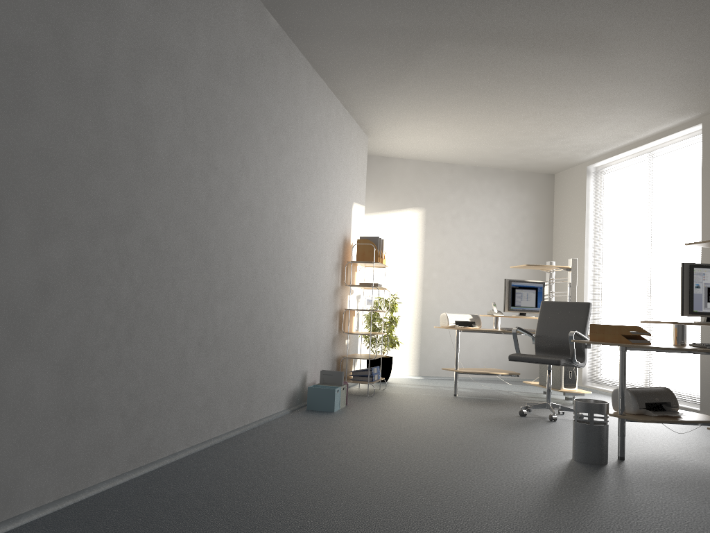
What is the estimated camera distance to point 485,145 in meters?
7.64

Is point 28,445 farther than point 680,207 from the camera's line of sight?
No

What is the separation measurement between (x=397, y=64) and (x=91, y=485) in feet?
13.3

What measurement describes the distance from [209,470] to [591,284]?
621cm

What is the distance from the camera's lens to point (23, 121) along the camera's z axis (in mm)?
2277

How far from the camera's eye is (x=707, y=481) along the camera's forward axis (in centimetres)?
346

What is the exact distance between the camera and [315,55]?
17.1 feet

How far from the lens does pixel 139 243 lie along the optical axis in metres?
3.00

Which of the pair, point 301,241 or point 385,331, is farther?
point 385,331

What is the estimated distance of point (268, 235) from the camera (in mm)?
4582

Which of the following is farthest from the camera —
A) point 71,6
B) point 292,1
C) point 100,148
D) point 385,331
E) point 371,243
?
point 385,331

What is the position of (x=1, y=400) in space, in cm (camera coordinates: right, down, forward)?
(-128, 48, 222)

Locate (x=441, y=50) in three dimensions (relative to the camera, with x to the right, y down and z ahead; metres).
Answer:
(0.70, -1.75, 4.97)

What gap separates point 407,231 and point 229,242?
4730mm

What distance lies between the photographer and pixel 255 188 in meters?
4.33

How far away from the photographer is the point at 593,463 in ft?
12.2

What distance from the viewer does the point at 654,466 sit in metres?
3.75

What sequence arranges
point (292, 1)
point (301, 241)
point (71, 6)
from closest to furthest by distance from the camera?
point (71, 6) → point (292, 1) → point (301, 241)

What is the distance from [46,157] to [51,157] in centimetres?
3

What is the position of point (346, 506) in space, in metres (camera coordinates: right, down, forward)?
(-0.04, 1.05, 2.70)

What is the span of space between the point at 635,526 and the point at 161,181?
2.74 m

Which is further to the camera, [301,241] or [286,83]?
[301,241]

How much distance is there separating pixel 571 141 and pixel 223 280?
16.7ft
